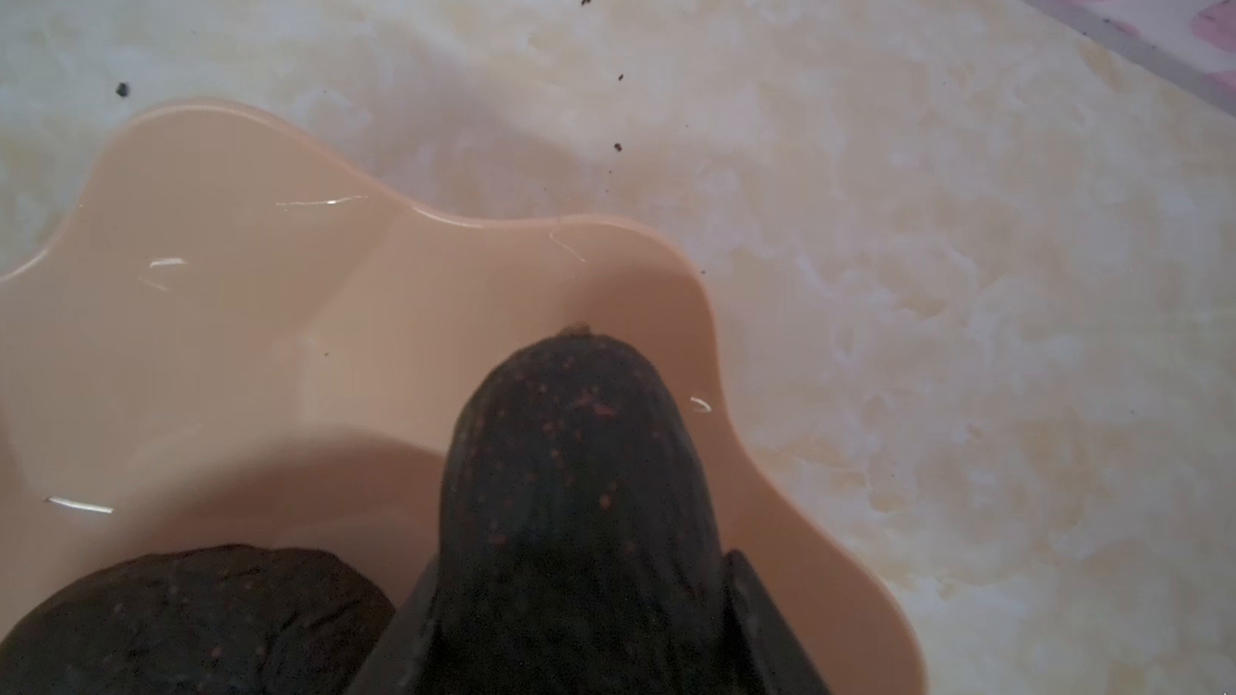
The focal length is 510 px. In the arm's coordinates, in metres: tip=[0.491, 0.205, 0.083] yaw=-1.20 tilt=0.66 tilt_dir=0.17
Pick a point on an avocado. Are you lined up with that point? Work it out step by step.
Avocado: at (191, 641)
Going straight down, the gripper lands at: (576, 580)
Error right in the picture ≈ -0.076 m
Error up in the picture ≈ -0.013 m
Picture right, in the arm's axes = (cos(yaw), sin(yaw)) = (cos(-1.20), sin(-1.20)) = (0.362, -0.932)
Picture up, in the arm's axes = (-sin(yaw), cos(yaw)) = (0.932, 0.362)
Move = error right × picture right + error up × picture up = -0.076 × (0.362, -0.932) + (-0.013) × (0.932, 0.362) = (-0.040, 0.066) m
Target = tip + move = (0.491, 0.205) + (-0.040, 0.066) = (0.451, 0.271) m
Length of the move = √((-0.040)² + 0.066²) = 0.077 m
Lined up (within 0.02 m)? 0.077 ≥ 0.02, so no
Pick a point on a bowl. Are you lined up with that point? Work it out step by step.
Bowl: at (255, 310)
Going straight down, the gripper lands at: (576, 580)
Error right in the picture ≈ -0.074 m
Error up in the picture ≈ 0.051 m
Picture right, in the arm's axes = (cos(yaw), sin(yaw)) = (cos(-1.20), sin(-1.20)) = (0.362, -0.932)
Picture up, in the arm's axes = (-sin(yaw), cos(yaw)) = (0.932, 0.362)
Move = error right × picture right + error up × picture up = -0.074 × (0.362, -0.932) + 0.051 × (0.932, 0.362) = (0.021, 0.087) m
Target = tip + move = (0.491, 0.205) + (0.021, 0.087) = (0.512, 0.292) m
Length of the move = √(0.021² + 0.087²) = 0.089 m
Lined up (within 0.02 m)? 0.089 ≥ 0.02, so no
